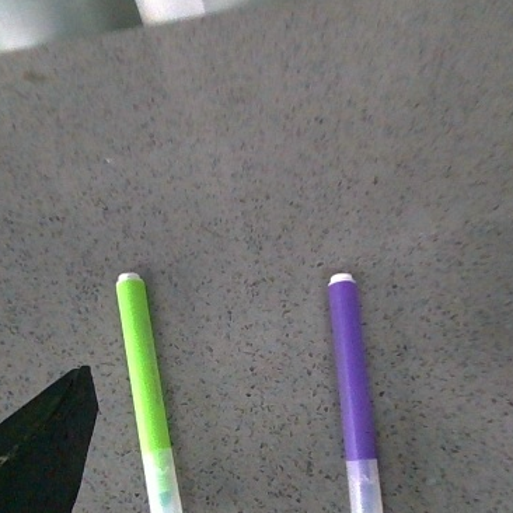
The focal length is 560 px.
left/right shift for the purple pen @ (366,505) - Right 43 mm.
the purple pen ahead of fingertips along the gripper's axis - 103 mm.
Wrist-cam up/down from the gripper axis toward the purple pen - Down.
